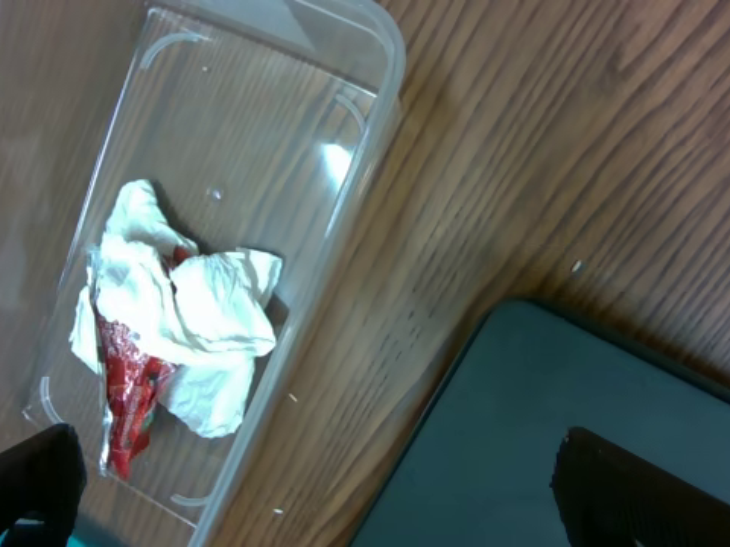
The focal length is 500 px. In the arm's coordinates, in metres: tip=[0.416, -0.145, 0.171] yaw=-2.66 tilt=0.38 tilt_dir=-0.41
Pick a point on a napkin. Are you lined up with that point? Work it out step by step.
Napkin: at (199, 318)
Where the gripper would land: (399, 294)
Gap right in the image ≈ -0.100 m
Gap up in the image ≈ -0.012 m
Image right, in the arm's axes = (cos(yaw), sin(yaw)) = (cos(-2.66), sin(-2.66)) = (-0.886, -0.463)
Image up, in the arm's axes = (-sin(yaw), cos(yaw)) = (0.463, -0.886)
Move = gap right × image right + gap up × image up = -0.100 × (-0.886, -0.463) + (-0.012) × (0.463, -0.886) = (0.083, 0.057) m
Goal = tip + move = (0.416, -0.145) + (0.083, 0.057) = (0.499, -0.088) m
Length of the move = √(0.083² + 0.057²) = 0.101 m
Lined up (within 0.02 m)? 0.101 ≥ 0.02, so no
